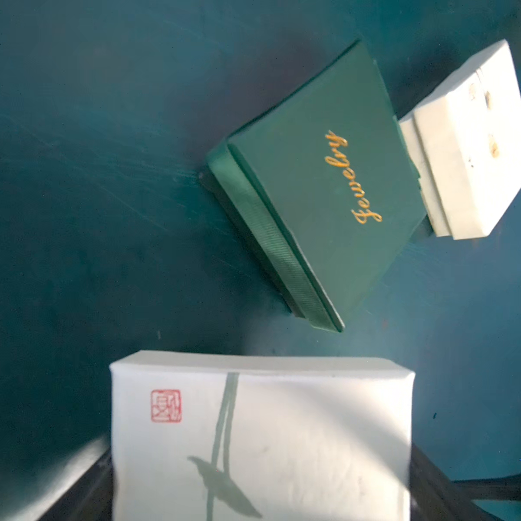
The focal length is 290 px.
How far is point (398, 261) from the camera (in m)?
0.20
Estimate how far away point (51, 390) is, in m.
0.10
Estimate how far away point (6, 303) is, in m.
0.09
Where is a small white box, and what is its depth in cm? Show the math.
Location: (244, 436)
Opposite edges: (111, 436), (410, 436)
Apparent size = 410 - 111 = 299 px
True size ≈ 8.1 cm
Depth = focal length × true size / apparent size = 290 × 8.1 / 299 = 7.9 cm
